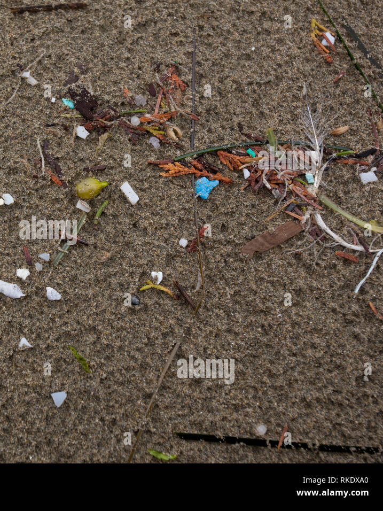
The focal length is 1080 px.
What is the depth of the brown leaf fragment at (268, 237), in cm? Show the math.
Endpoints: (241, 253), (300, 224)
Actual size ≈ 3.1 cm
Size in pixels = √((300 - 241)² + (253 - 224)²) = 66 px
Distance = focal length · actual size / size in pixels = 1080 · 3.1 / 66 = 50.7 cm
